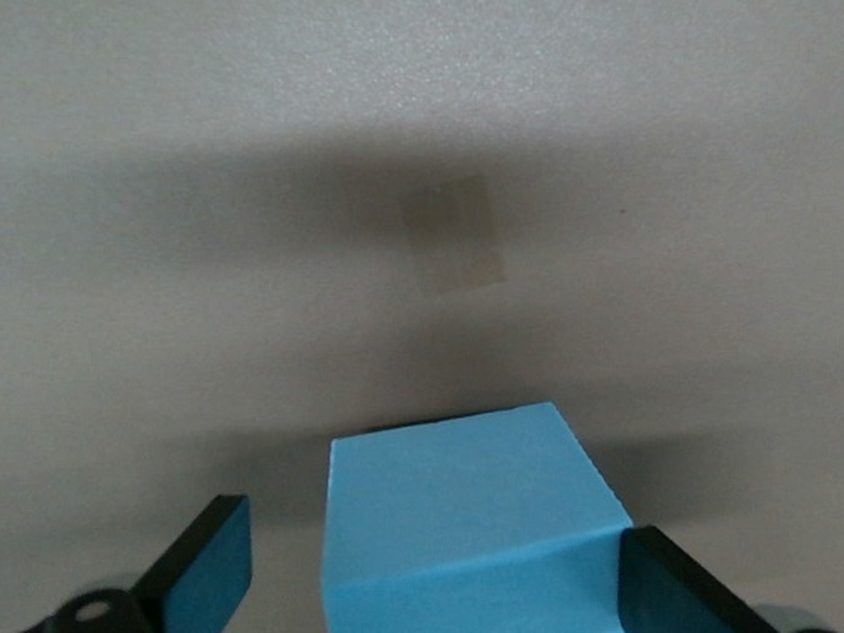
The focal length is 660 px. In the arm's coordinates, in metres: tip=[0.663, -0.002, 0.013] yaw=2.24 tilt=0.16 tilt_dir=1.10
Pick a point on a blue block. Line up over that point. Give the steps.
Blue block: at (471, 549)
Where the gripper would land: (444, 512)
Error right in the image ≈ 0.006 m
Error up in the image ≈ 0.013 m (measured in the arm's xy plane; from this camera angle, the point appears below the landing spot)
Image right, in the arm's axes = (cos(yaw), sin(yaw)) = (cos(2.24), sin(2.24)) = (-0.620, 0.784)
Image up, in the arm's axes = (-sin(yaw), cos(yaw)) = (-0.784, -0.620)
Move = error right × image right + error up × image up = 0.006 × (-0.620, 0.784) + 0.013 × (-0.784, -0.620) = (-0.014, -0.003) m
Goal = tip + move = (0.663, -0.002) + (-0.014, -0.003) = (0.649, -0.005) m
Length of the move = √((-0.014)² + (-0.003)²) = 0.014 m
Lined up already (within 0.02 m)? 0.014 < 0.02, so yes
